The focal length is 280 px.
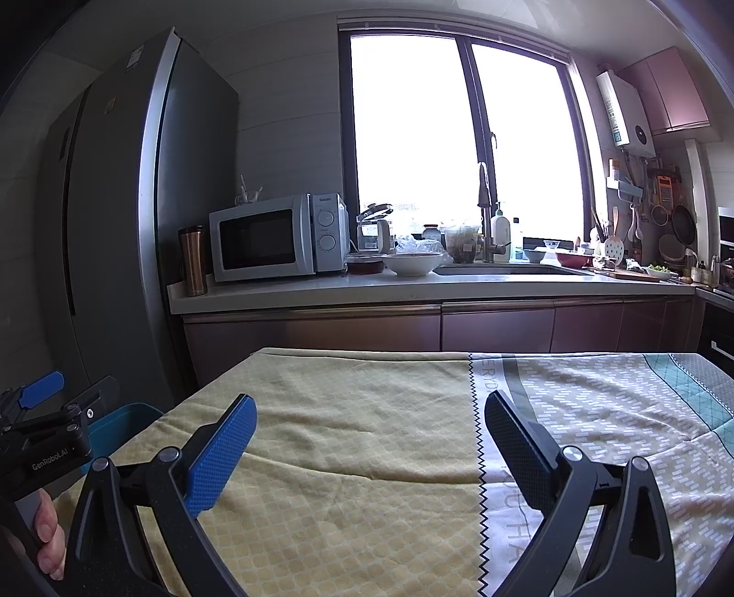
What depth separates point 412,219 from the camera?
1.215m

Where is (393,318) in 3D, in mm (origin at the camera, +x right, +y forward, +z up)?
(58, 669, 1)

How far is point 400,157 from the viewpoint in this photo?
1.187 metres

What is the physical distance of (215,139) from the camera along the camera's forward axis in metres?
0.843

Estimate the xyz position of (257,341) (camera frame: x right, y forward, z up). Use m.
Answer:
(-0.292, 0.693, -0.062)

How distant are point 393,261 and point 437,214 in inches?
24.95

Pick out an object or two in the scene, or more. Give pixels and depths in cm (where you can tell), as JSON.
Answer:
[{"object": "table", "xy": [257, 367], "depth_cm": 43.3}, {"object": "window", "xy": [459, 138]}, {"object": "counter", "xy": [413, 287], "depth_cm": 65.3}]

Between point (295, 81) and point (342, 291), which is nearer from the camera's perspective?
point (342, 291)

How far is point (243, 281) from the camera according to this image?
0.857 metres

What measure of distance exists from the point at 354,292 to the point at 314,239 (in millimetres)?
276

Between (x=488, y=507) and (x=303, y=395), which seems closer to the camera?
(x=488, y=507)

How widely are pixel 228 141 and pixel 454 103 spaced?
1115 millimetres

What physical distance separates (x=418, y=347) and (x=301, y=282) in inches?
14.14

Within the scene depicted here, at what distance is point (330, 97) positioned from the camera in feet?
3.262

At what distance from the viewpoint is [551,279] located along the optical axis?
0.669 meters

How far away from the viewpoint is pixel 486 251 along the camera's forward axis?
1.091 metres

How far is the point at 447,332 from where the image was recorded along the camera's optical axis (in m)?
0.677

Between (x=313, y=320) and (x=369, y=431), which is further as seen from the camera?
(x=313, y=320)
